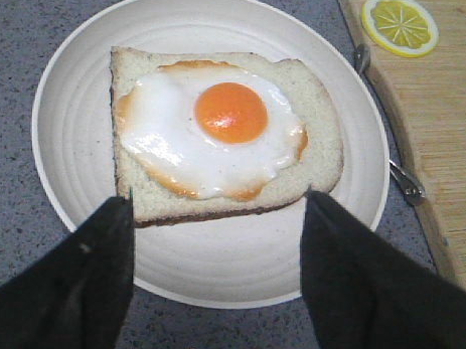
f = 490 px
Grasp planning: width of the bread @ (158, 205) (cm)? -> 13.3 centimetres
